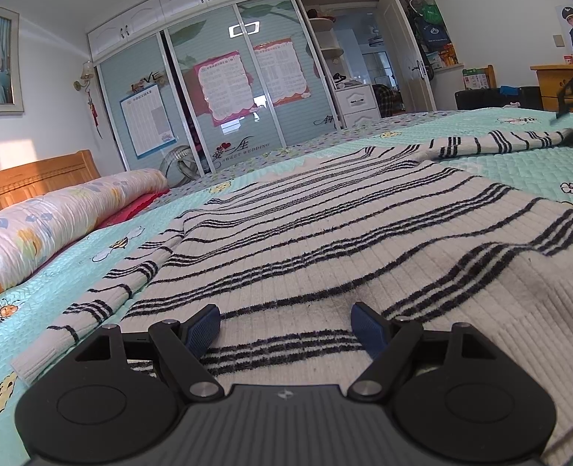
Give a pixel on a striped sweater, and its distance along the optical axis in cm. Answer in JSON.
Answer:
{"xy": [326, 234], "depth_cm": 22.8}

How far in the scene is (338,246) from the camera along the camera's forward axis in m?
0.199

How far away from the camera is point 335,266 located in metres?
0.175

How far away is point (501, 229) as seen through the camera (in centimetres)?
13.8

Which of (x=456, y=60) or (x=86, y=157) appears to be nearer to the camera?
(x=86, y=157)

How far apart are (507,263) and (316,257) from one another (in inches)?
4.98

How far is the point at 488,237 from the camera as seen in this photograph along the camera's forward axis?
0.135 m

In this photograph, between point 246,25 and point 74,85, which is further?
point 246,25

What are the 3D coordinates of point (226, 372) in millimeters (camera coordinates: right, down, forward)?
(-28, 65, 115)

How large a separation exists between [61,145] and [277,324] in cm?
206.4

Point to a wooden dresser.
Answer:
[553,82]

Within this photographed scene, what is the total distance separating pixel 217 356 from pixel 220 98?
2.472 m

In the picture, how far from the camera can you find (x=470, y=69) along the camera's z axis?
1679mm

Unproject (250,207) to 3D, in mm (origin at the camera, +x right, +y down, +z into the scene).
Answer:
(-54, -38, 408)

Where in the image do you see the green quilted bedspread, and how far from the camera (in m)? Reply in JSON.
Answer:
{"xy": [512, 167], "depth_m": 0.258}

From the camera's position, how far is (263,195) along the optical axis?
458 mm

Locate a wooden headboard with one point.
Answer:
[40, 178]

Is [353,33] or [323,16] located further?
[353,33]

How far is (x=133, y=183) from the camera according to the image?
3.941ft

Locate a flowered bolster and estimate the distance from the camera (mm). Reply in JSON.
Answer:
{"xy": [66, 215], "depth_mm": 676}

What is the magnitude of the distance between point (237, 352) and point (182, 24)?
2826 mm

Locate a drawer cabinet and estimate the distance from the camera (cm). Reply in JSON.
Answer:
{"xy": [356, 100], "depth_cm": 230.4}

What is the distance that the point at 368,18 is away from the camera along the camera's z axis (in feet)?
8.580
